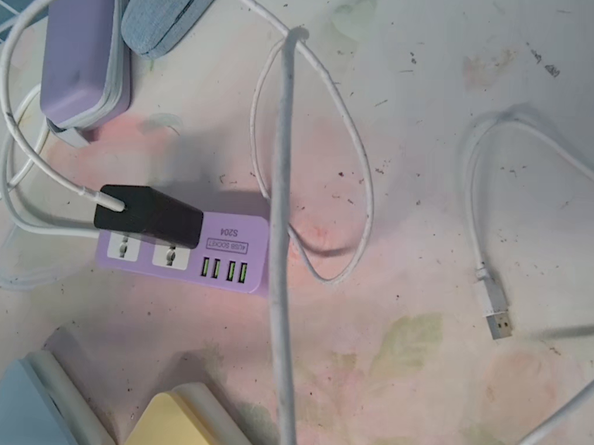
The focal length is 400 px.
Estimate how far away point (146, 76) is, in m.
0.381
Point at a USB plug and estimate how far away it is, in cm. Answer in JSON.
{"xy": [488, 290], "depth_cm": 22.6}
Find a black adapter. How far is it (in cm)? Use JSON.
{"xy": [160, 217], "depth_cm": 24.9}
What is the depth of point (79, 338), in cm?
36.5
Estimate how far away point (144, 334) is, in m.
0.333
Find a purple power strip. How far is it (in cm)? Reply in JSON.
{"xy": [226, 264], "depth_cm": 27.1}
